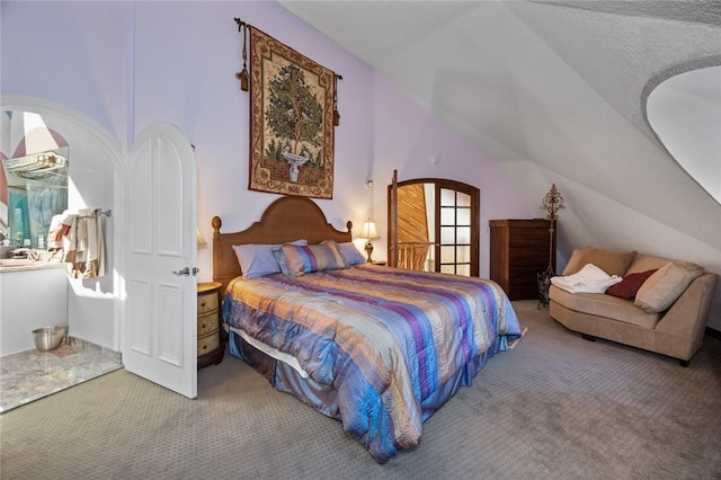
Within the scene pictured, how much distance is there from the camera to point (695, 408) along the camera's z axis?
2.14m

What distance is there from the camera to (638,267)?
3.61m

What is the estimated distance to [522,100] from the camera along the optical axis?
3.29 meters

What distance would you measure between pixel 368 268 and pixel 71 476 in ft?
9.20

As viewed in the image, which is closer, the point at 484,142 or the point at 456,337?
the point at 456,337

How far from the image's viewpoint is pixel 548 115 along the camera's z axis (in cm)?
319

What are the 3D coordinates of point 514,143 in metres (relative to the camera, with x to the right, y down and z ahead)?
(2.05, -1.29, 4.29)

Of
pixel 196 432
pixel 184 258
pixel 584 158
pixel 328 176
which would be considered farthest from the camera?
pixel 328 176

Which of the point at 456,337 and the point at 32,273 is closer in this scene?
the point at 456,337

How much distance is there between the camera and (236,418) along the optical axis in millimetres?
2016

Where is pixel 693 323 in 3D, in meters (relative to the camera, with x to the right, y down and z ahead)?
(2.83, 0.71, 2.73)

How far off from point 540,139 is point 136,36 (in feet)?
13.5

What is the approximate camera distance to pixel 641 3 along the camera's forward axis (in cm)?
150

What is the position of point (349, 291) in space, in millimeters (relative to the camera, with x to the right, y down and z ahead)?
(-85, 409, 2564)

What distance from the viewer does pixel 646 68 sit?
1852 mm

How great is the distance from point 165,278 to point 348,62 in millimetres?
3968

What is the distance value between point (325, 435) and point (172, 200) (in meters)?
1.89

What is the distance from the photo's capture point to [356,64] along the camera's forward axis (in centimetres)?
488

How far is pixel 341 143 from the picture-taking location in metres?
4.71

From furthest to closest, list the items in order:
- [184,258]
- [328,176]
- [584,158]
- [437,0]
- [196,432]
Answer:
[328,176]
[584,158]
[437,0]
[184,258]
[196,432]

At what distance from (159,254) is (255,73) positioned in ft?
7.32

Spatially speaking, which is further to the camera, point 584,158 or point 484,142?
point 484,142

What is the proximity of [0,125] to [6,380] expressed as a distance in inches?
120
